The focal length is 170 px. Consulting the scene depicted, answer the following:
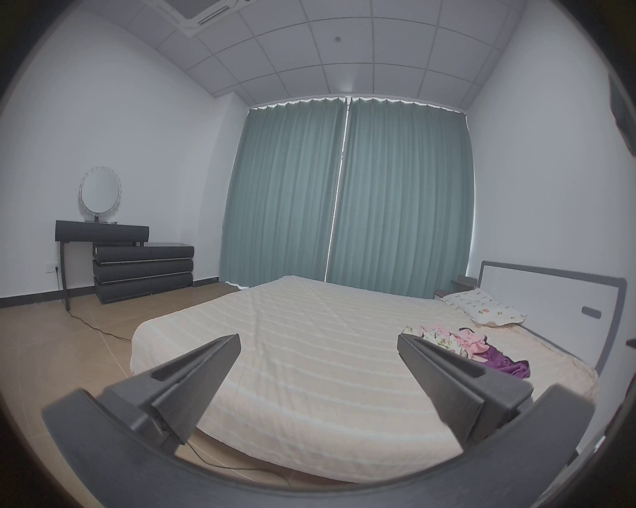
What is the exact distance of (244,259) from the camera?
230.3 cm

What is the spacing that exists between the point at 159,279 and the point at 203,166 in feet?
5.017

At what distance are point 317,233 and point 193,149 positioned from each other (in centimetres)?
210.6

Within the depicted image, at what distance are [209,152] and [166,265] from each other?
60.85 inches

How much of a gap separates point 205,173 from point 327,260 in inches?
76.56

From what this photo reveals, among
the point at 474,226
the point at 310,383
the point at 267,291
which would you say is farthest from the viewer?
the point at 474,226

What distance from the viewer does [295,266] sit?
7.003 ft

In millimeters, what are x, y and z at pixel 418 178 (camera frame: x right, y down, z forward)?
(1196, -880, 1736)

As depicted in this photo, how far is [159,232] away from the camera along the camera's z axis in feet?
5.536

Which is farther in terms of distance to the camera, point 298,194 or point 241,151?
point 241,151

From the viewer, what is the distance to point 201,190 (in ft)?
6.265

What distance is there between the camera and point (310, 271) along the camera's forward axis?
209.1 cm

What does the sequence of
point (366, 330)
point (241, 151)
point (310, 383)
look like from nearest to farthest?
point (310, 383)
point (366, 330)
point (241, 151)

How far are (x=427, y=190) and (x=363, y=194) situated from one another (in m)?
0.764

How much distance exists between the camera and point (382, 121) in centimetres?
180.0

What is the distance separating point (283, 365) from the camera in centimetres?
46.2

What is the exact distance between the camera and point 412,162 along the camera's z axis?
1742 mm

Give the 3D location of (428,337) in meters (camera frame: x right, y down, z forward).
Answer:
(0.449, 0.335, 0.578)

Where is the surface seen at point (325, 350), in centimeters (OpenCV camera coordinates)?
(3.3, 35.2, 57.9)

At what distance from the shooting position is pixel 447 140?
5.242 ft

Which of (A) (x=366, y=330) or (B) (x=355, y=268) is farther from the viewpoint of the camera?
(B) (x=355, y=268)

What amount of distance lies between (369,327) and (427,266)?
55.66 inches

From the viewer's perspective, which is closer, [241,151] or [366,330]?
[366,330]
